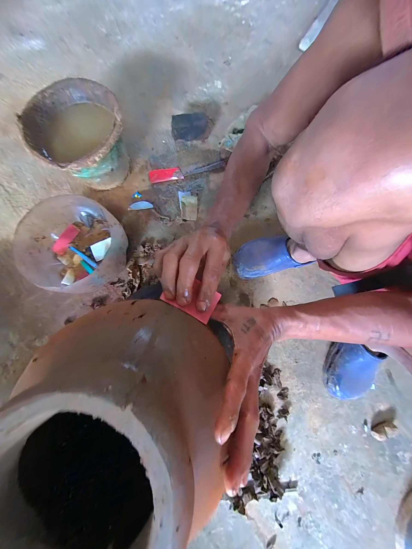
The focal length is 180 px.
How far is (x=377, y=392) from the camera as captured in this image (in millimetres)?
480

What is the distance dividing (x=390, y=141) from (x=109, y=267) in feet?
1.60

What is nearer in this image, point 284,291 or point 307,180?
point 307,180

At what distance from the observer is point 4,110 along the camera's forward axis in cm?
64.8

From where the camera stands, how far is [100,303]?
1.727 ft

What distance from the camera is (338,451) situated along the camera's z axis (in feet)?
1.50

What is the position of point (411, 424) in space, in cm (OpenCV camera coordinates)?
(53.9, 39.4, 47.2)

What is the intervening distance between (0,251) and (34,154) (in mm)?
358

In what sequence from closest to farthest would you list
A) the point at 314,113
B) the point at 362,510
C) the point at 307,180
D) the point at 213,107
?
the point at 307,180, the point at 314,113, the point at 362,510, the point at 213,107

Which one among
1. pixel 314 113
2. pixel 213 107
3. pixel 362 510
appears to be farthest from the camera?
pixel 213 107

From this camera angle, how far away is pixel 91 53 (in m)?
0.71

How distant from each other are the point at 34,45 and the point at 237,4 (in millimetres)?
845

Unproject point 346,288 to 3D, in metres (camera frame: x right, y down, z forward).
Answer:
(0.290, 0.030, 0.371)

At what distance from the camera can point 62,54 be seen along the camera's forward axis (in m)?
0.72

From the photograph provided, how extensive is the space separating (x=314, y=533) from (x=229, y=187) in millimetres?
812

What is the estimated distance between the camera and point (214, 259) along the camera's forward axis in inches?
9.21

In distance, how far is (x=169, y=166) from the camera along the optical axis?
614 millimetres

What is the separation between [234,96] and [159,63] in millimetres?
370

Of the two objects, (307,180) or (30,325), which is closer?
(307,180)

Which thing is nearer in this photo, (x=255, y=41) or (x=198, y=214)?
(x=198, y=214)

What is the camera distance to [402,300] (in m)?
0.26

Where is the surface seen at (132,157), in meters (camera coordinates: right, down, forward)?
(-0.248, -0.398, 0.611)

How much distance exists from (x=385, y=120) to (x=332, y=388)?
54.7cm
